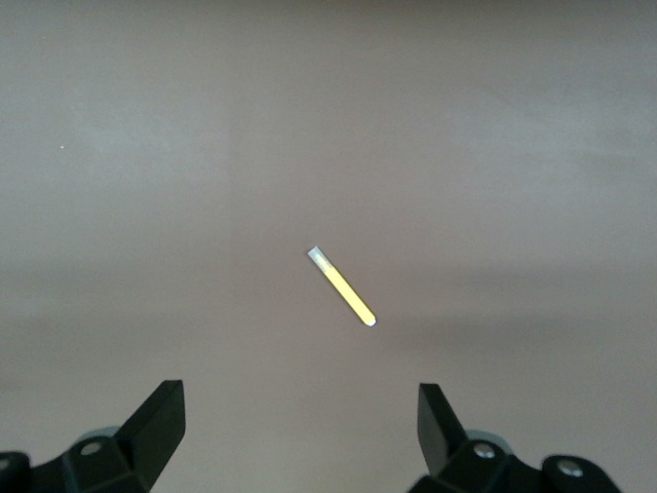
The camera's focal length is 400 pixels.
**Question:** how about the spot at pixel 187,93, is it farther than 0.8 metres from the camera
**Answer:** no

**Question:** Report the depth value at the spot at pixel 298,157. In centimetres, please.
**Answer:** about 51.9 centimetres

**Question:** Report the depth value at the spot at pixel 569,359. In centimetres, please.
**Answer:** about 56.6 centimetres

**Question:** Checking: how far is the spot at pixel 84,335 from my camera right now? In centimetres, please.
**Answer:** about 54.7 centimetres

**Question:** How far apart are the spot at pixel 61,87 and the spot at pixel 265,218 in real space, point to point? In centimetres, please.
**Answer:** about 30.6 centimetres

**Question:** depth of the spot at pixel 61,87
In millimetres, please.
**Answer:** about 500 millimetres

